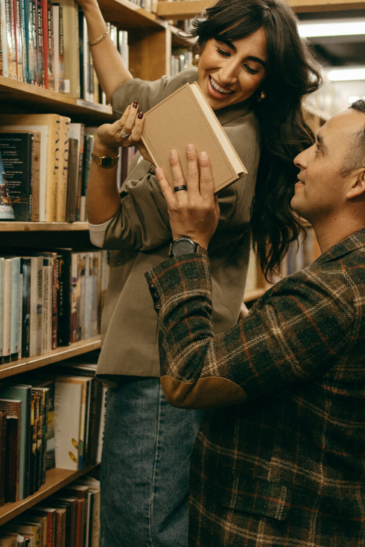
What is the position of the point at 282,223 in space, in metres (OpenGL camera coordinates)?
(0.22, 0.11, -1.70)

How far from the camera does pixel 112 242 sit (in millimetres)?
1599

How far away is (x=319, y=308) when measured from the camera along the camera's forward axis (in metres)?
1.10

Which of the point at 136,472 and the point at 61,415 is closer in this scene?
the point at 136,472

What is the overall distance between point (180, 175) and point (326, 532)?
59 cm

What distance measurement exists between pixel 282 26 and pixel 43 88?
2.04 ft

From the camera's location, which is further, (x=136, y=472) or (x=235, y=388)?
(x=136, y=472)

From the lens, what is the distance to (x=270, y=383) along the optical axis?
3.64ft

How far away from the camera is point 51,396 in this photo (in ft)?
6.85

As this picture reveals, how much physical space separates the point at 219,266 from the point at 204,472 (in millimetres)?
531

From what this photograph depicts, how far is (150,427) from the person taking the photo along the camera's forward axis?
1.69 meters

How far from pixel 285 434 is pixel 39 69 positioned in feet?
3.81

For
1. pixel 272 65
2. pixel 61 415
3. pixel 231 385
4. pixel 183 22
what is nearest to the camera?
pixel 231 385

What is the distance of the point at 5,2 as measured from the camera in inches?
68.7

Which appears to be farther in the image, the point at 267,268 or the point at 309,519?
the point at 267,268

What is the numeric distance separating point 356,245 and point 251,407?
289 millimetres

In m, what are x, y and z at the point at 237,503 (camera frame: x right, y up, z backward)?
(0.08, -0.34, -1.18)

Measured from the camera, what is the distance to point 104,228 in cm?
158

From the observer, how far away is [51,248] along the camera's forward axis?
2320mm

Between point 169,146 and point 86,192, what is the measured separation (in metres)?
0.74

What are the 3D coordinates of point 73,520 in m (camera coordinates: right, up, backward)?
(-0.29, -0.66, -2.13)

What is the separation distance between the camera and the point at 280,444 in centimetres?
116

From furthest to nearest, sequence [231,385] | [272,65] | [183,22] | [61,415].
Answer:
[183,22]
[61,415]
[272,65]
[231,385]
